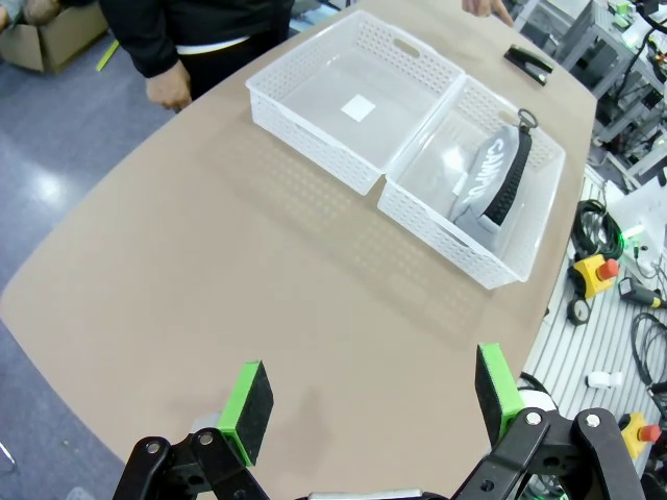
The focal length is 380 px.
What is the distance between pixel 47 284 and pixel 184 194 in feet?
0.697

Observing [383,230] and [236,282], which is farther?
[383,230]

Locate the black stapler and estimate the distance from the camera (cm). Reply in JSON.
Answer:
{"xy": [528, 64], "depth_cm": 74.0}

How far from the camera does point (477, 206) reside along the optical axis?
46.3 centimetres

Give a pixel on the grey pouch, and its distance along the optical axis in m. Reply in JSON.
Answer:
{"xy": [485, 183], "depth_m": 0.496}

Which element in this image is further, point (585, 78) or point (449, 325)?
point (585, 78)

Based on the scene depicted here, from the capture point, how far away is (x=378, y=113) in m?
0.563

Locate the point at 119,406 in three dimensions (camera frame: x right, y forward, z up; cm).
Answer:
(-23.4, 33.9, -16.3)

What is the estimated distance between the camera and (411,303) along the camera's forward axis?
1.501 ft

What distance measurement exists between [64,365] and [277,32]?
685 millimetres

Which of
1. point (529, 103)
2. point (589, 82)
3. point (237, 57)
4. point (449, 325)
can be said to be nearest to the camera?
point (449, 325)

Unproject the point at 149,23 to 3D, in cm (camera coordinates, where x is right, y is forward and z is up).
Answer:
(-29.6, 47.0, 36.9)

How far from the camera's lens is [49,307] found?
1.166 feet

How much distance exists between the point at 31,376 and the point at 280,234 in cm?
128.6

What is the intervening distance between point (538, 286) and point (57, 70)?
7.739 ft

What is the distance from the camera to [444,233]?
17.62 inches

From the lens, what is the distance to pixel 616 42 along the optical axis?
1.516m

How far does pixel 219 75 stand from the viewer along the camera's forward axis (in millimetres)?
658

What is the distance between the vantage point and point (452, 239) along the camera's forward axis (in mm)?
446
